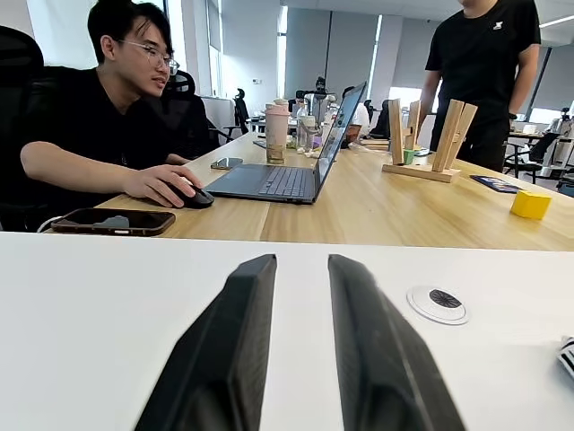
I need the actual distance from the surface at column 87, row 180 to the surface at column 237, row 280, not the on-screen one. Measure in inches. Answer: 23.1 inches
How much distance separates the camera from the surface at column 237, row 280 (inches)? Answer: 2.9 inches
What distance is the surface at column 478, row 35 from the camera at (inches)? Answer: 42.6 inches
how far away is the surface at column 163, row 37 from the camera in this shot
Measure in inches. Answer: 31.1 inches
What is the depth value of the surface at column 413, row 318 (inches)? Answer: 9.5 inches
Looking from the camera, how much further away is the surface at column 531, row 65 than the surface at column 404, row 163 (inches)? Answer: 7.9 inches
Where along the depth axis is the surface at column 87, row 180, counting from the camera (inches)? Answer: 20.2 inches
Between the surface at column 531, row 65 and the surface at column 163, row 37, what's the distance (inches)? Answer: 52.7 inches
